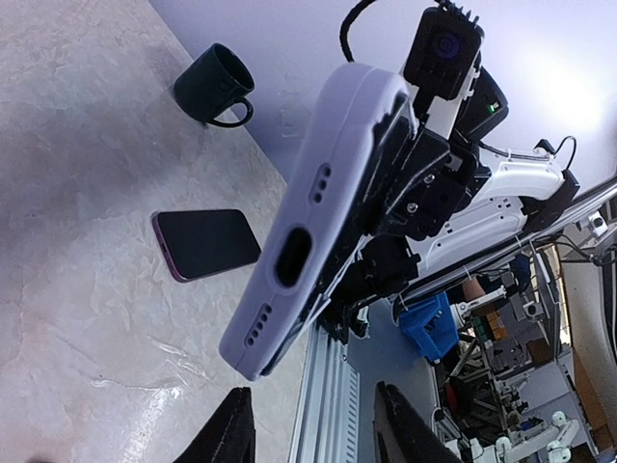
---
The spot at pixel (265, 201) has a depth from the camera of twenty inches.
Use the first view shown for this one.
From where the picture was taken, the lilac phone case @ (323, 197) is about two inches away.
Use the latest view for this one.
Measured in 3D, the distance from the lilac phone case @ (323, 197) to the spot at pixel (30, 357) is eight inches.
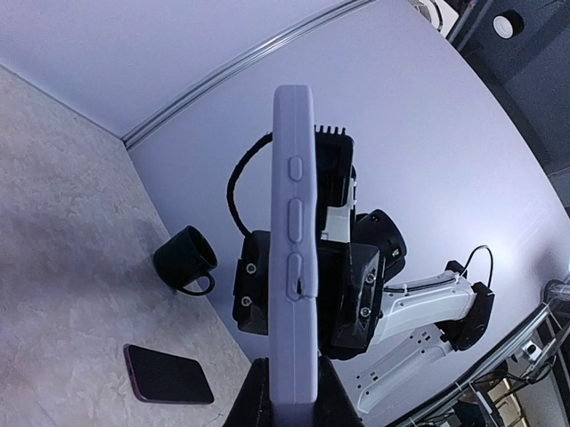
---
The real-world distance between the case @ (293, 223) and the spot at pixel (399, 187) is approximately twenty-eight inches.
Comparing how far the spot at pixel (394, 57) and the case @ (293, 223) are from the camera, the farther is the spot at pixel (394, 57).
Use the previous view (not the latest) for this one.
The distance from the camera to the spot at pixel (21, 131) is eight inches.
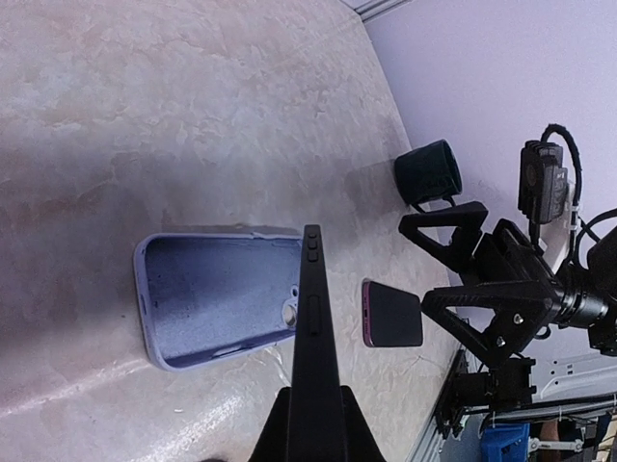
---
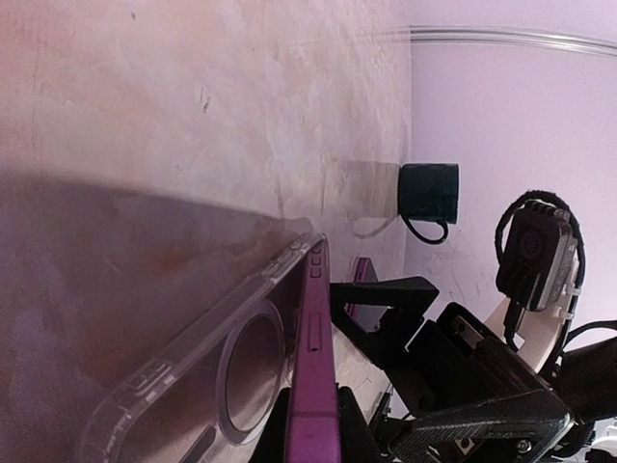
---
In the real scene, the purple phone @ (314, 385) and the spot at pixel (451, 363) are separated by five inches, point to point.
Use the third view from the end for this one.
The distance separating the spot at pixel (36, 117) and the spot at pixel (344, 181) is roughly nineteen inches.
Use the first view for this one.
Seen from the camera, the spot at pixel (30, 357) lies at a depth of six inches.
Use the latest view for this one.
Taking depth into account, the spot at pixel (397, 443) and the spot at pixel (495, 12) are thirty inches apart.
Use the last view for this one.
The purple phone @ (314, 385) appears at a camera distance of three inches.
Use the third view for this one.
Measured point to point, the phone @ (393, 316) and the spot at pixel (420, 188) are eight inches apart.
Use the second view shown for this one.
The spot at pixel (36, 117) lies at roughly fourteen inches from the camera.
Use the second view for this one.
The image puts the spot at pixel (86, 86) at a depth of twenty-one inches.
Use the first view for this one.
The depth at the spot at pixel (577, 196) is twenty-five inches.
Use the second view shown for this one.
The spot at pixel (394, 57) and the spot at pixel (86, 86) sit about thirty inches from each other.
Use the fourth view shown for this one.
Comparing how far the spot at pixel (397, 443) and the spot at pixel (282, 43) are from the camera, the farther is the spot at pixel (282, 43).
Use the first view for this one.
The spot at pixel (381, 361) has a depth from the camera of twenty-four inches.
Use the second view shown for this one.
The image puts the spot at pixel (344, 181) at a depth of eight inches.
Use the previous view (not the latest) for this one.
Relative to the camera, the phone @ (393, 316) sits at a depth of fifteen inches.
